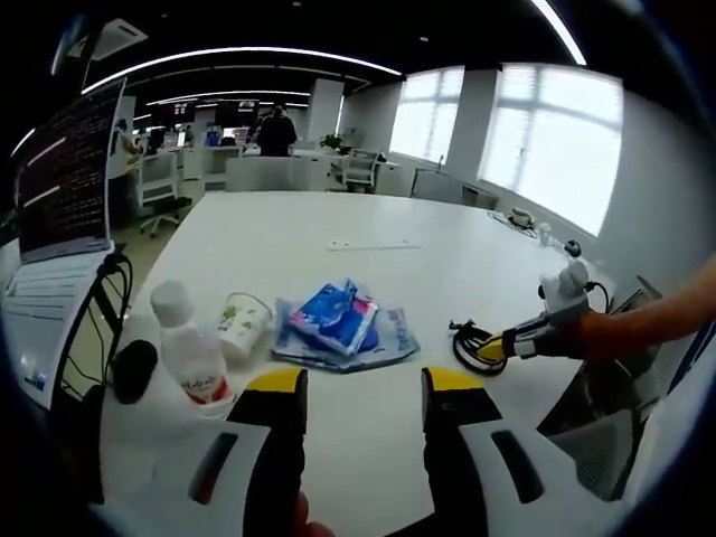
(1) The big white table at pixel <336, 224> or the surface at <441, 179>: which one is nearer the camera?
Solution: big white table at pixel <336, 224>
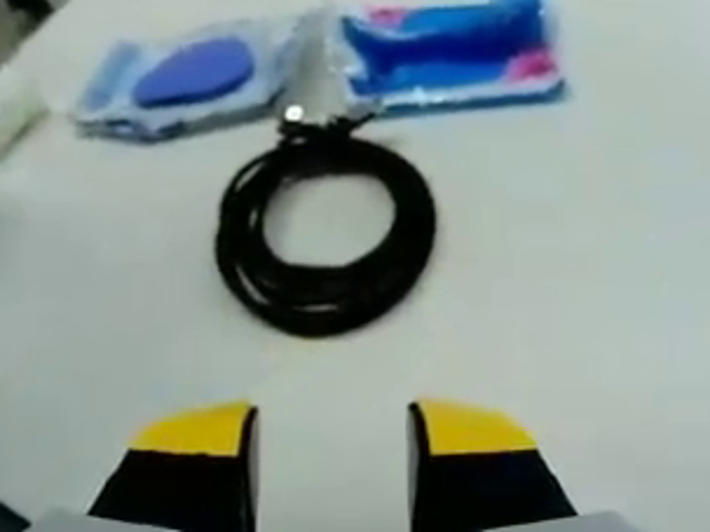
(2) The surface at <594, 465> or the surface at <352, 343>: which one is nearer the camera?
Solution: surface at <594, 465>
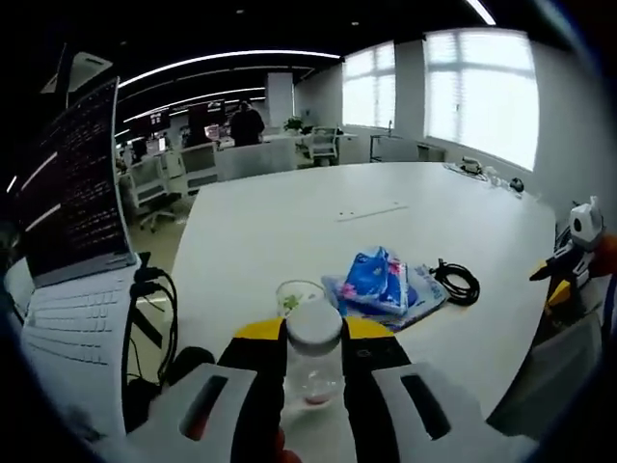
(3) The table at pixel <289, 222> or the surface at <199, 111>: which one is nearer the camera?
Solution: table at pixel <289, 222>
